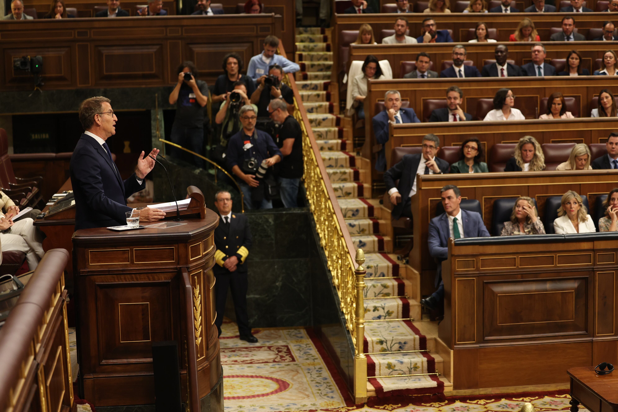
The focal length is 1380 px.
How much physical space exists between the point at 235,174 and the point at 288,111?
1.42 metres

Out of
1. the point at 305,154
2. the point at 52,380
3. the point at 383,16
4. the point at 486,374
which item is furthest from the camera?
the point at 383,16

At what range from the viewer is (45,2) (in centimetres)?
1789

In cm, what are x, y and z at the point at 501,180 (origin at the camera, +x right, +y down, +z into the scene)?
(137, -18, 987)

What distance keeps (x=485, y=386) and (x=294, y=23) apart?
9.63m

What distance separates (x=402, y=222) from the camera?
34.1ft

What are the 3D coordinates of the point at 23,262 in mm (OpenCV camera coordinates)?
(-1556, 309, 7520)

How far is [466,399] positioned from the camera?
8633 millimetres

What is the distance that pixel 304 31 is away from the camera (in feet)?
60.0

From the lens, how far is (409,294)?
33.2 feet

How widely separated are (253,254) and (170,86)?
3653 mm

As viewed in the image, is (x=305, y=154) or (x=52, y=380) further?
(x=305, y=154)

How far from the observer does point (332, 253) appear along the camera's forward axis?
408 inches

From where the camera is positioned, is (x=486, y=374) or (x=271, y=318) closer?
(x=486, y=374)

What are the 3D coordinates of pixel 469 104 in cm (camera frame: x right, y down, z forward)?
(150, -94, 1289)

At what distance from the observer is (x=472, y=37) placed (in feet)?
53.5

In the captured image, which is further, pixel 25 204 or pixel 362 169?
pixel 362 169

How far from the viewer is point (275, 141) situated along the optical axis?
12031 millimetres

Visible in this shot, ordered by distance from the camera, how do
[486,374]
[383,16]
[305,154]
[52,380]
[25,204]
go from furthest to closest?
[383,16], [305,154], [25,204], [486,374], [52,380]

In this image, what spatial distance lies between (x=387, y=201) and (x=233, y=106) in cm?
203

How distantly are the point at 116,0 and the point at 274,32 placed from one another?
1.85 metres

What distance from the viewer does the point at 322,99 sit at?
15.3m

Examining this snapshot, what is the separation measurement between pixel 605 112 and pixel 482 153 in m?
2.41
